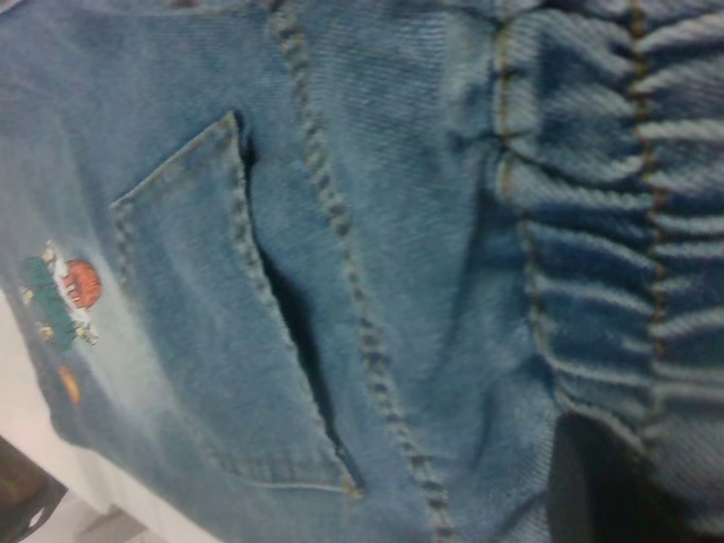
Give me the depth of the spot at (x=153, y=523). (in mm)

419 mm

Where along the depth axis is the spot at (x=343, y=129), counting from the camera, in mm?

148 mm

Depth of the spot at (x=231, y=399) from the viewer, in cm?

24.9 cm

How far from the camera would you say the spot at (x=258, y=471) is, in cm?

25.6 cm

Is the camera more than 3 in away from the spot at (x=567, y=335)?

Yes

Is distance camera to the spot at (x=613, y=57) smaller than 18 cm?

Yes

